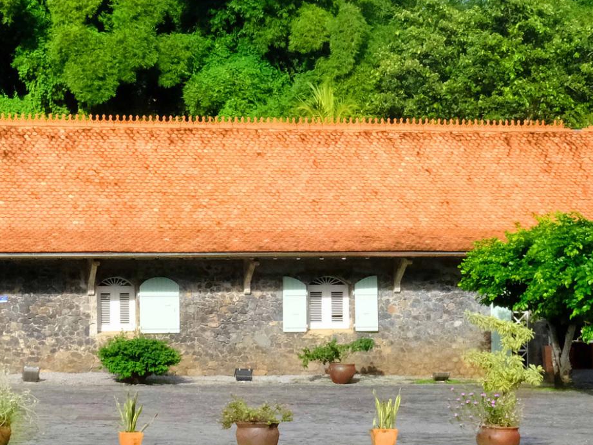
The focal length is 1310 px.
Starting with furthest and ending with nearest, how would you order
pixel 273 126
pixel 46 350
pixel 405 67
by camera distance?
pixel 405 67 > pixel 273 126 > pixel 46 350

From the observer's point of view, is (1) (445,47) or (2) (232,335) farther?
(1) (445,47)

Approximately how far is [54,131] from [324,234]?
6194 millimetres

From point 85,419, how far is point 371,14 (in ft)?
76.9

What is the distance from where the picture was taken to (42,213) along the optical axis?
2339cm

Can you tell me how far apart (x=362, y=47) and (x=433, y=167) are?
1059cm

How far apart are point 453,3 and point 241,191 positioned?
1409 centimetres

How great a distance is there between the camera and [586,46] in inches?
1302

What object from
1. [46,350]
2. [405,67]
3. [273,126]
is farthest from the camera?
[405,67]

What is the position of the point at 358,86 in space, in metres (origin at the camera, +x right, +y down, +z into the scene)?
(1.67, -3.68, 35.51)

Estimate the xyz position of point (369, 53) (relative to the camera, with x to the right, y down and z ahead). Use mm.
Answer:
(2015, -4633, 35984)

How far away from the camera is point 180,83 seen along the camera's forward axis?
35.7 m

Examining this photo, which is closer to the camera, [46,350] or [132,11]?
[46,350]

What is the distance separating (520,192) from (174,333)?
7.53m

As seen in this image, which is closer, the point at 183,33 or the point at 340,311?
the point at 340,311

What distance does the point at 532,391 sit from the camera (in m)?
21.4

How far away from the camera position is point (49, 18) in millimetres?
35109

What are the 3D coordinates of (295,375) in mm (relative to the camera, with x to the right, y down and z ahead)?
(-12, 2704, 23122)

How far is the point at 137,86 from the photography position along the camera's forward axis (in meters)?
35.7

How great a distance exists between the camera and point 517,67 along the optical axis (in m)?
32.1

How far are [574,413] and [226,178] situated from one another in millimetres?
9302

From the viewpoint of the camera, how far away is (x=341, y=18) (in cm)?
3597

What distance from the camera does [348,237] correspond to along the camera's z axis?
918 inches
